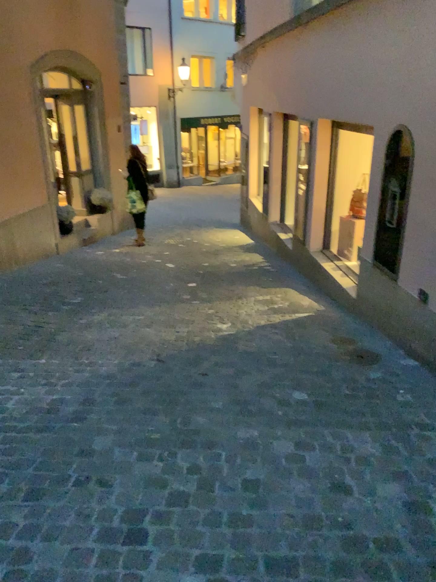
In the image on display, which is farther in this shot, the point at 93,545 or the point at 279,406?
the point at 279,406

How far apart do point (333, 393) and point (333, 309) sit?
5.61 ft

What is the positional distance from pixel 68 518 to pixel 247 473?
77 cm

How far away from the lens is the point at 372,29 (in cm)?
371

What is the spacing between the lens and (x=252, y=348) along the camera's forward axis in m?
3.61

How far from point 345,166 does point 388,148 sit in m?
0.65

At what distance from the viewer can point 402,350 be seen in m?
3.51

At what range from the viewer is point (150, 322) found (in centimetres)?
423

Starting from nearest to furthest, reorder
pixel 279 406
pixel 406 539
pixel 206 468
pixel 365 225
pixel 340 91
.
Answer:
1. pixel 406 539
2. pixel 206 468
3. pixel 279 406
4. pixel 365 225
5. pixel 340 91

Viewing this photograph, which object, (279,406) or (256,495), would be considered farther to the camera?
(279,406)

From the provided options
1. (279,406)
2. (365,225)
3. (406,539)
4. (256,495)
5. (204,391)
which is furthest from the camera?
(365,225)

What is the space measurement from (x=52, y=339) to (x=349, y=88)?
3321 mm

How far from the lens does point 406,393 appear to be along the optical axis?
2836mm

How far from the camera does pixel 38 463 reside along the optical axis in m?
2.27

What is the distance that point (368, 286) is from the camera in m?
4.10

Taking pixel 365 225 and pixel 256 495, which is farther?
pixel 365 225

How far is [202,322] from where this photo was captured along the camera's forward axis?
4.20m

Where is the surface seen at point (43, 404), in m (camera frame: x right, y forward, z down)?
(-1.02, 2.83, 0.71)

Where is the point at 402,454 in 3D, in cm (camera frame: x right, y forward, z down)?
(87, 225, 80)

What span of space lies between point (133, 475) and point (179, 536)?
1.44ft

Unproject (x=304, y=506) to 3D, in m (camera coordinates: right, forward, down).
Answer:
(0.35, 1.92, 0.89)

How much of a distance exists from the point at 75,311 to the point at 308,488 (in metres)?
3.15

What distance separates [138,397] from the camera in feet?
9.47
